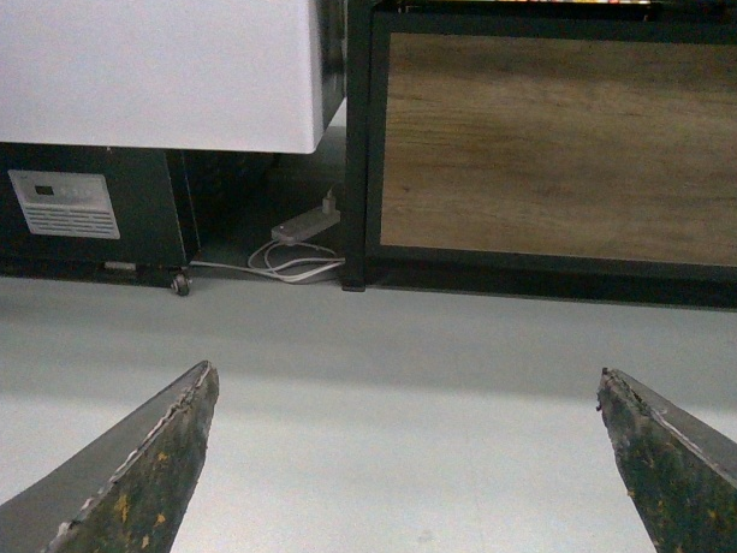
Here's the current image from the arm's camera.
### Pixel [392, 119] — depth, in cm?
92

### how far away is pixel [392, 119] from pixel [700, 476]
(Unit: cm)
91

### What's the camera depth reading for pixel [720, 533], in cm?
7

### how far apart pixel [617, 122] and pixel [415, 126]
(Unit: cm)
36

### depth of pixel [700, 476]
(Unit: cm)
7

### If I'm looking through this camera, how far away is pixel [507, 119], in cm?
90

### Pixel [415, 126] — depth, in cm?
92

